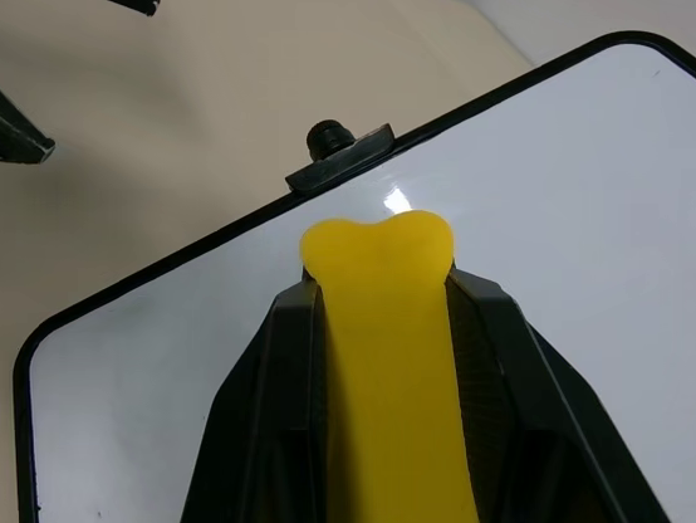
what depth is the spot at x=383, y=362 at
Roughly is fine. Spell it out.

nine centimetres

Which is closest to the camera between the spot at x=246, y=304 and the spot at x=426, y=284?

the spot at x=426, y=284

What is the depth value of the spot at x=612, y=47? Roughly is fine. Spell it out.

fourteen centimetres

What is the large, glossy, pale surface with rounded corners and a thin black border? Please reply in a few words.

A whiteboard

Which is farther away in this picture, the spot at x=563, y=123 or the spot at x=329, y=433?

the spot at x=563, y=123

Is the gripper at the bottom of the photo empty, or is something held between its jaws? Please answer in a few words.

Something is held

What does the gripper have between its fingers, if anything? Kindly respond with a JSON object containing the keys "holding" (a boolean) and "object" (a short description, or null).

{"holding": true, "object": "yellow object with a two-lobed end"}

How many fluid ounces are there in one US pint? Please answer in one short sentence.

There are 16 US fluid ounces in one US pint.

